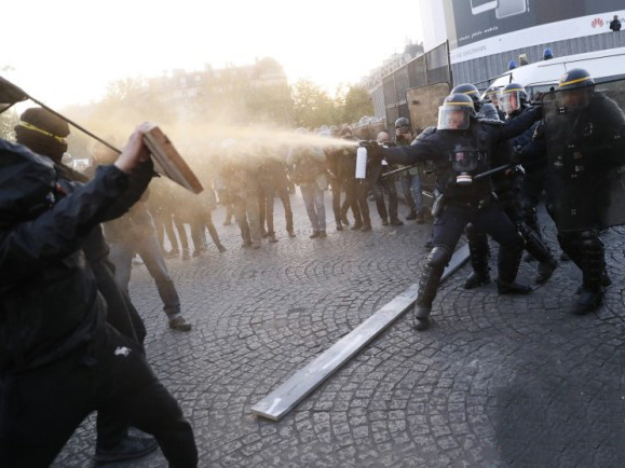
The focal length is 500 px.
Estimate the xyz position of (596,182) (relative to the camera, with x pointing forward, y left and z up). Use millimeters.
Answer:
(3649, -2096, 378)

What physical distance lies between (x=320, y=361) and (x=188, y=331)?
1.80 metres

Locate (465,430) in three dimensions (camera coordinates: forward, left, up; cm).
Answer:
(286, -89, -114)

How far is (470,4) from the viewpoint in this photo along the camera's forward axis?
25441mm

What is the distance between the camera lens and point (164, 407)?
86.0 inches

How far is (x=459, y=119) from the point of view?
4.43m

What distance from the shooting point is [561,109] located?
140 inches

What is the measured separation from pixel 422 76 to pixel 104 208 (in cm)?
910

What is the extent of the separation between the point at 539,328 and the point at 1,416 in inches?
146

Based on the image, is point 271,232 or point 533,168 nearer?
point 533,168

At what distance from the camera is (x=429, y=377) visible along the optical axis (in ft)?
11.4

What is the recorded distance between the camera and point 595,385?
10.3ft

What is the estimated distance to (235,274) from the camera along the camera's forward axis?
7190mm

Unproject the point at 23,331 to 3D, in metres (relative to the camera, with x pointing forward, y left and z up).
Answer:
(1.81, 1.05, -0.36)

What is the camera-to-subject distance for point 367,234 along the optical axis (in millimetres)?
8612

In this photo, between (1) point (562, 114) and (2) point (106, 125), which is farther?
(2) point (106, 125)

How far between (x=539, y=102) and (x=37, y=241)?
4.69m

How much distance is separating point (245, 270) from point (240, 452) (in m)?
4.49

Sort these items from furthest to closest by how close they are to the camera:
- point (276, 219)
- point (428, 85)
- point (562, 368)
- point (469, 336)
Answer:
point (276, 219)
point (428, 85)
point (469, 336)
point (562, 368)

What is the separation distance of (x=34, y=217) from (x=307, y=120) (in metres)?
31.6

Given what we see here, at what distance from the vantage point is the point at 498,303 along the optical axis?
15.3ft

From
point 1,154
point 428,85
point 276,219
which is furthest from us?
point 276,219
